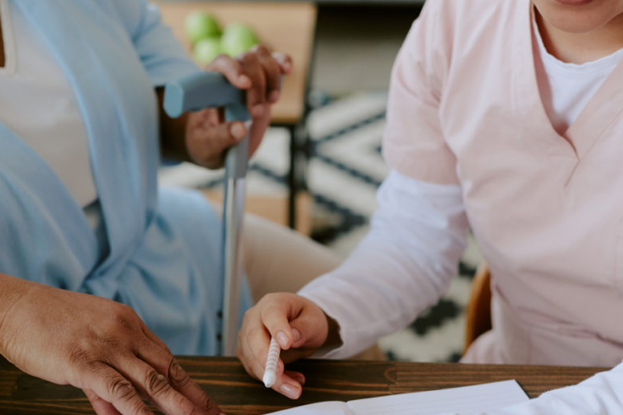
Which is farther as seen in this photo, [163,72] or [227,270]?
[163,72]

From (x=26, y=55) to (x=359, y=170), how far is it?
1.73 m

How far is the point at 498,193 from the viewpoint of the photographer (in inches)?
33.7

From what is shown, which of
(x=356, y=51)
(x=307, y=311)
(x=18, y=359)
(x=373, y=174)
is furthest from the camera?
(x=356, y=51)

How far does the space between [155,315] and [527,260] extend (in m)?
0.53

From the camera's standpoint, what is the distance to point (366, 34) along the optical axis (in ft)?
10.7

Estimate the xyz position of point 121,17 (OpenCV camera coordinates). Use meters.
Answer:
(-0.33, -0.33, 1.17)

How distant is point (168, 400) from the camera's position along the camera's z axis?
0.59m

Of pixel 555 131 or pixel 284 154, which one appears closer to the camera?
pixel 555 131

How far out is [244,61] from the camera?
0.97 m

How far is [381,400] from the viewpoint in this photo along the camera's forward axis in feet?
2.20

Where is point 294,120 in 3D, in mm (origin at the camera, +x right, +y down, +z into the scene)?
(-42, -220, 1716)

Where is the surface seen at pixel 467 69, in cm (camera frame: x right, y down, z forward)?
(19, -17, 84)

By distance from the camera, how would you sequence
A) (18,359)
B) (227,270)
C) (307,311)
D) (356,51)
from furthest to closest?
1. (356,51)
2. (227,270)
3. (307,311)
4. (18,359)

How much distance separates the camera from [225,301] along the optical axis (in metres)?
0.94

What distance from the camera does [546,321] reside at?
3.01ft

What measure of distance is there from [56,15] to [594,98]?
73cm

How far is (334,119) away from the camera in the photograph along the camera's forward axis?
2.87m

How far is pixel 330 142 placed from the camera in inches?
107

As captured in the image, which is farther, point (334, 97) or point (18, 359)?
point (334, 97)

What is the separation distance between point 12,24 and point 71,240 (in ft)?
1.07

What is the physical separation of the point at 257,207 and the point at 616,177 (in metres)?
1.52

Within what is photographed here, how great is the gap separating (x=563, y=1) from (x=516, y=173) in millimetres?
228
